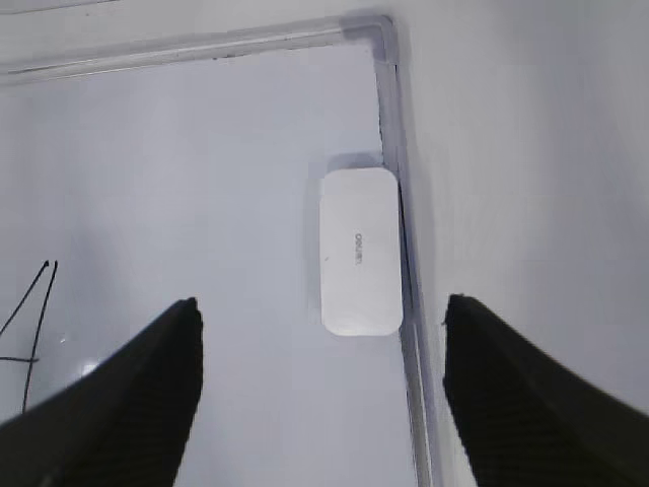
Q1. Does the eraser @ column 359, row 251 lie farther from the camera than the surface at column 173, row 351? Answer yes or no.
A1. Yes.

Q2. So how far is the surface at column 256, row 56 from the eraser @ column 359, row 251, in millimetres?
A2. About 206 millimetres.

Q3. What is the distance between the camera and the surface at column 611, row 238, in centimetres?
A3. About 39.4 centimetres.

